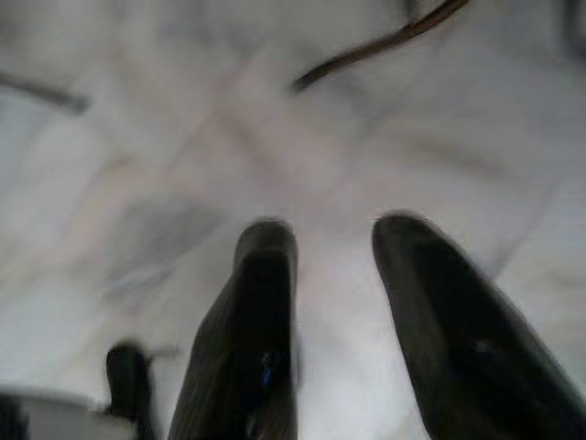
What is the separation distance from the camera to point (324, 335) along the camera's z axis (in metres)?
0.623

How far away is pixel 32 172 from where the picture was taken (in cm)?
76.2

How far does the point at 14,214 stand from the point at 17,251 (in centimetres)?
8.2

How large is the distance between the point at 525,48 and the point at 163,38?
774 millimetres

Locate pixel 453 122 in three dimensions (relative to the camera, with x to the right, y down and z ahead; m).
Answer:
(0.328, -0.193, 0.747)

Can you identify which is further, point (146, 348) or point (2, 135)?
point (2, 135)

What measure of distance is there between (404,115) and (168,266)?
21.19 inches

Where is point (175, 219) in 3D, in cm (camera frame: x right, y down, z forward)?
(-21.9, 0.5, 68.7)

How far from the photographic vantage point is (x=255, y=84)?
0.763 m

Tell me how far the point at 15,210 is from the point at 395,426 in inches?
32.51

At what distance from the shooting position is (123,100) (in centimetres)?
77.4

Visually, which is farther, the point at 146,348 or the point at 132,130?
the point at 132,130

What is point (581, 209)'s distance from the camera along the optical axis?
682 millimetres

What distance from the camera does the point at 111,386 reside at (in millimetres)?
508

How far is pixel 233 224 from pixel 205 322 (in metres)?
0.600

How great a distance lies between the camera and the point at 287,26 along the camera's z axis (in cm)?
78.1

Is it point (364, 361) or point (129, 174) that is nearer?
point (364, 361)

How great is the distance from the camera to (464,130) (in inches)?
29.36

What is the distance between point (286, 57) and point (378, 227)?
75.3 cm

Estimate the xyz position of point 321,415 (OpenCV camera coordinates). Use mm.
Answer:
(48, 323, 598)

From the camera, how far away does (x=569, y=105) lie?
2.505ft
